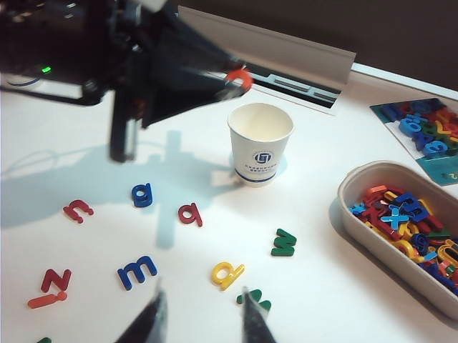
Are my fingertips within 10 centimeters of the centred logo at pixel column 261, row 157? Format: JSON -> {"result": false}
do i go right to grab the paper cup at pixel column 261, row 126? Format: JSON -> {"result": true}
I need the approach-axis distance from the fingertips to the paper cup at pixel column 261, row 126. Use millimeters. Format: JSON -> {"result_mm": 311}
